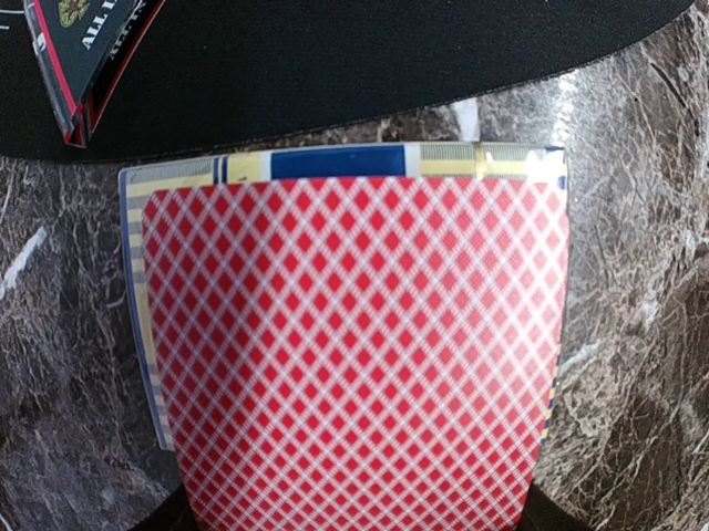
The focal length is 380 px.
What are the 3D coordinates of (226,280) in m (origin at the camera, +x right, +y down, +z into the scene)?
(-0.017, 0.002, 0.053)

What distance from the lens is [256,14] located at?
77mm

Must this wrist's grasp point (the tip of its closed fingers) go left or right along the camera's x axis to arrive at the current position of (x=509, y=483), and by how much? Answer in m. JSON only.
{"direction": "right", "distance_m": 0.026}

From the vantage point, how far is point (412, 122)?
3.20 inches

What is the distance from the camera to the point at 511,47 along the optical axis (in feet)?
0.24

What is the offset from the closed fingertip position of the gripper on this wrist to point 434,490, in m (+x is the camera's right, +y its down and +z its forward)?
(0.013, -0.016, -0.037)

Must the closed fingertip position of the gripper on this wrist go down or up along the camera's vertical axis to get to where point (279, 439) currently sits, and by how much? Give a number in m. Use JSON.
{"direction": "up", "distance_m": 0.027}

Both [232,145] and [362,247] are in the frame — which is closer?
[362,247]

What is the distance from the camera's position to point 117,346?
0.313 feet

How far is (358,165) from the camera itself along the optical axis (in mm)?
65

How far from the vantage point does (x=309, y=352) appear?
5.3 centimetres

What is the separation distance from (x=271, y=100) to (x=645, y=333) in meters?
0.12

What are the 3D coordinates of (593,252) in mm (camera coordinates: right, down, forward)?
(63, -4, 83)

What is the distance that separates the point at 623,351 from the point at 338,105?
101 millimetres

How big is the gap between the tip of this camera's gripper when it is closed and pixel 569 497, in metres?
0.08

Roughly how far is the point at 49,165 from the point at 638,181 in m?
0.17

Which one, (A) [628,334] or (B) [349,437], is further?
(A) [628,334]

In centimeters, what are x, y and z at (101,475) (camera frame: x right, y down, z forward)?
(-8.9, 7.6, 10.5)

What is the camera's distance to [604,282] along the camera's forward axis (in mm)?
84

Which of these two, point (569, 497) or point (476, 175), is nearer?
point (476, 175)

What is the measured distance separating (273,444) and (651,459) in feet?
0.43

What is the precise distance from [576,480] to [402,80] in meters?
0.13

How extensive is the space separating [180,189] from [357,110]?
0.149 ft

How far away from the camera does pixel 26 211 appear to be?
0.09 meters

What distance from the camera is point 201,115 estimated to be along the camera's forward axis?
82 millimetres
